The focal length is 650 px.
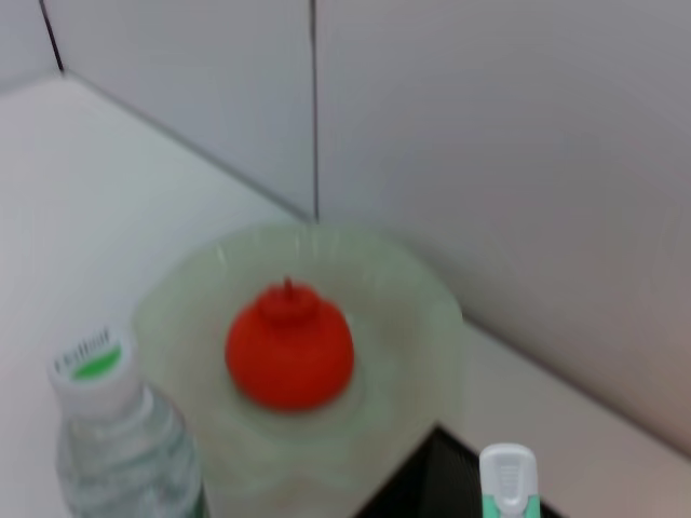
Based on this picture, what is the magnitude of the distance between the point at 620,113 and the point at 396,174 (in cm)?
17.5

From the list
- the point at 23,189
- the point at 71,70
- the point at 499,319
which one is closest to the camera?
the point at 499,319

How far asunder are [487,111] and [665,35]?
11.2cm

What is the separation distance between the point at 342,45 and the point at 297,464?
28.2 centimetres

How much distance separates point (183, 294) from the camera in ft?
1.50

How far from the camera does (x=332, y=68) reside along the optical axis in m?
0.47

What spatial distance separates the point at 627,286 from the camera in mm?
401

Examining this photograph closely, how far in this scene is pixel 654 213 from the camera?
366 mm

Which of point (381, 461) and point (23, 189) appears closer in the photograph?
point (381, 461)

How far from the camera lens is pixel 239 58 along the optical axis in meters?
0.54

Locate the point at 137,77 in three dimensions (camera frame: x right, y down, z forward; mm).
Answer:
(-218, -186, 668)

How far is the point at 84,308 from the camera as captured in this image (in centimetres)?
50.8

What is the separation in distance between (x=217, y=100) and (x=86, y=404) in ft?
1.31

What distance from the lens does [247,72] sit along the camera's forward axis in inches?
21.32

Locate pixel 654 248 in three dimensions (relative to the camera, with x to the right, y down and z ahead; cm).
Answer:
(17.3, -0.7, 37.7)

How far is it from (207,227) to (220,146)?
0.09m

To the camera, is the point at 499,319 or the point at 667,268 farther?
the point at 499,319

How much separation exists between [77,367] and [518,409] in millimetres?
304

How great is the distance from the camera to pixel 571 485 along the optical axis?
410mm

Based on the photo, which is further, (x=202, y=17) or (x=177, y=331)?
(x=202, y=17)

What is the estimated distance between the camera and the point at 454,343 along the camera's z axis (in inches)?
16.93

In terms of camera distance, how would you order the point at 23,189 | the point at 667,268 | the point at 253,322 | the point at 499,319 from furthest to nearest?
1. the point at 23,189
2. the point at 499,319
3. the point at 253,322
4. the point at 667,268

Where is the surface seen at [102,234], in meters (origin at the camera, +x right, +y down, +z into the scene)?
(-0.217, -0.023, 0.570)
